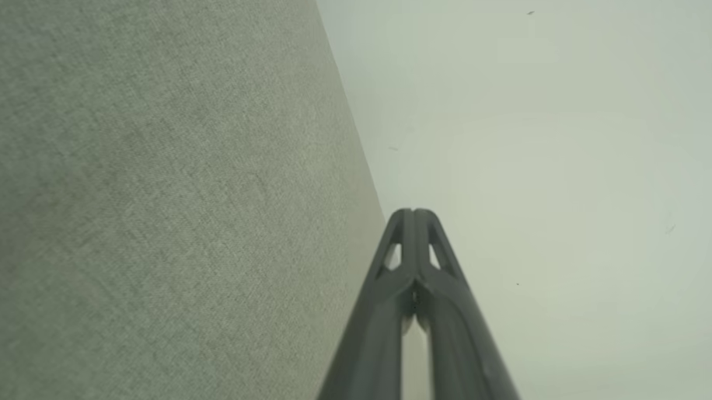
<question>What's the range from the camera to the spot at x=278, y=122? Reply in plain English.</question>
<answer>Estimated at 0.277 m.</answer>
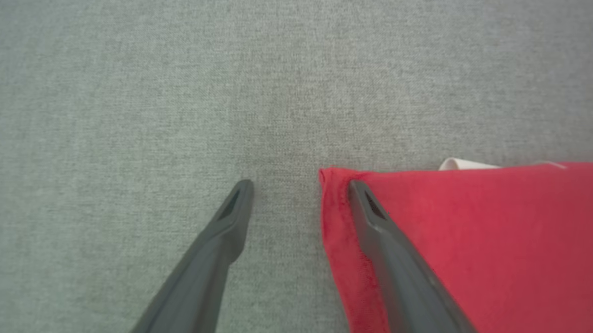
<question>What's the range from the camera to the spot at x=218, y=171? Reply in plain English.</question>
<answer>Estimated at 0.106 m.</answer>
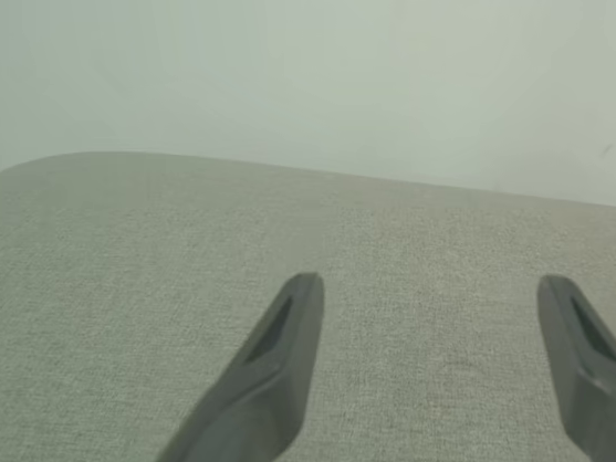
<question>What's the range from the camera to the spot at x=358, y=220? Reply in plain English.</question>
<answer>Estimated at 0.379 m.</answer>
